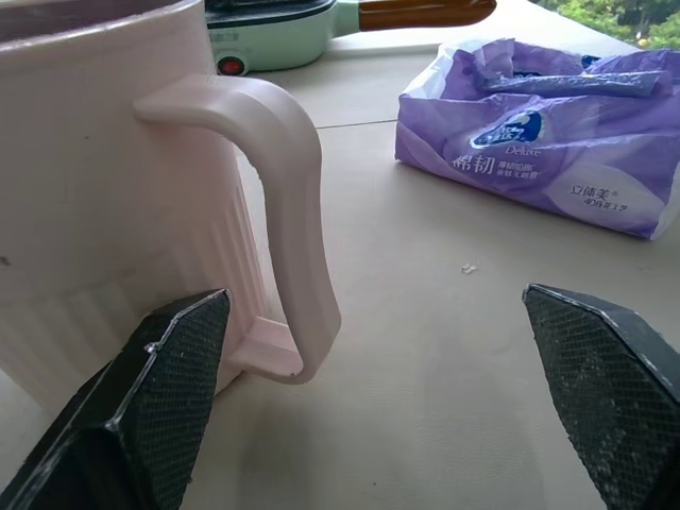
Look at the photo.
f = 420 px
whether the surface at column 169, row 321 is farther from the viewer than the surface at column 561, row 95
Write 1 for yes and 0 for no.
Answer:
0
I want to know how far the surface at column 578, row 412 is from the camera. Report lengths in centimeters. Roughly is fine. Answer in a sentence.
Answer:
From the lens, the surface at column 578, row 412 is about 8 cm away.
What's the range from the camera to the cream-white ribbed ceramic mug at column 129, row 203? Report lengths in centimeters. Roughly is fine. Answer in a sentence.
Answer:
Along the camera's viewing axis, the cream-white ribbed ceramic mug at column 129, row 203 is 8 cm out.
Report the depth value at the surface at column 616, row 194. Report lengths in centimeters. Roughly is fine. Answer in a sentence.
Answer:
From the lens, the surface at column 616, row 194 is about 18 cm away.
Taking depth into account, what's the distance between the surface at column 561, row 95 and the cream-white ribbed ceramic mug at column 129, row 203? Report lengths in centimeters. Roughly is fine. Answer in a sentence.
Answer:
Going straight from the surface at column 561, row 95 to the cream-white ribbed ceramic mug at column 129, row 203 covers 20 cm.
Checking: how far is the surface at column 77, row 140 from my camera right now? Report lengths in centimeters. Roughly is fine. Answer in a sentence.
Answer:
Seen from the camera, the surface at column 77, row 140 lies at a depth of 7 cm.
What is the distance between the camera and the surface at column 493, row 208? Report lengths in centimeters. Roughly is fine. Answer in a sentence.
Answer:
Seen from the camera, the surface at column 493, row 208 lies at a depth of 22 cm.
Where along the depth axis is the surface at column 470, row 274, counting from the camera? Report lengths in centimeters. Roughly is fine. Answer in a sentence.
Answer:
Relative to the camera, the surface at column 470, row 274 sits at a depth of 17 cm.
